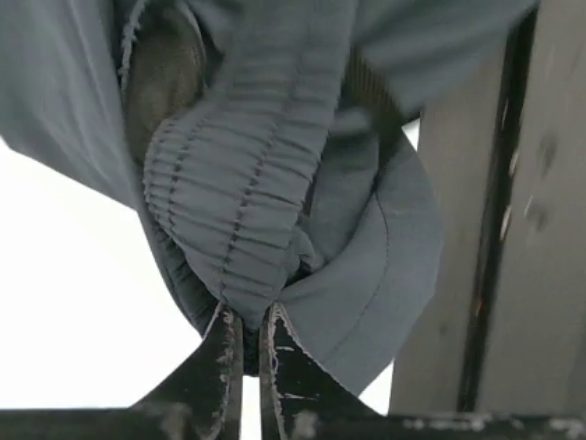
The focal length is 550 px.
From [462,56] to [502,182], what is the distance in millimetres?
59

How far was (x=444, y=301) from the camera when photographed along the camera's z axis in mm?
271

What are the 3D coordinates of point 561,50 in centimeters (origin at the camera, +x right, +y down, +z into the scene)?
(11.3, -7.1, 24.0)

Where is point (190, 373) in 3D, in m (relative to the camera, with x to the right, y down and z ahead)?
(-0.018, 0.027, 0.092)

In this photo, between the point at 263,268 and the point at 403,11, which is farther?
the point at 403,11

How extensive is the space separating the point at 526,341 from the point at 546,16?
0.14 meters

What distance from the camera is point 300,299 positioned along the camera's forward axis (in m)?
0.16

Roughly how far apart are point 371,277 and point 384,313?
0.01 meters

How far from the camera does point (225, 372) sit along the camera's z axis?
0.09m

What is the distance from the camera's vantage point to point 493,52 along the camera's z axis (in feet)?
0.83

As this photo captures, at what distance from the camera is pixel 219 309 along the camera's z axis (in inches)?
5.37

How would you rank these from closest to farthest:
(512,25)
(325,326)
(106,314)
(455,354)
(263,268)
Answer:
(263,268) → (325,326) → (512,25) → (455,354) → (106,314)

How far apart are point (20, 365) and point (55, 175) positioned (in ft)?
0.38

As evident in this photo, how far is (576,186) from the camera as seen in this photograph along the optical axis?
0.24 meters

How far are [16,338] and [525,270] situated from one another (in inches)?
10.94

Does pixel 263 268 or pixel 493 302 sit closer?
pixel 263 268

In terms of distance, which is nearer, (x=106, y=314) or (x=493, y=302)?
(x=493, y=302)

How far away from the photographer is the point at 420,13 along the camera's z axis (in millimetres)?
222

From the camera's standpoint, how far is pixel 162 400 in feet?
0.26

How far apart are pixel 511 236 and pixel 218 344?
0.19 m

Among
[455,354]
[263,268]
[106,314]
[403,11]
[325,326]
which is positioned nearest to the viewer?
[263,268]

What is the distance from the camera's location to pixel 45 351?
0.30m

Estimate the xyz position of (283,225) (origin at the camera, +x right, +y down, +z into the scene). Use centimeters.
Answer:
(-0.3, 0.2, 14.5)
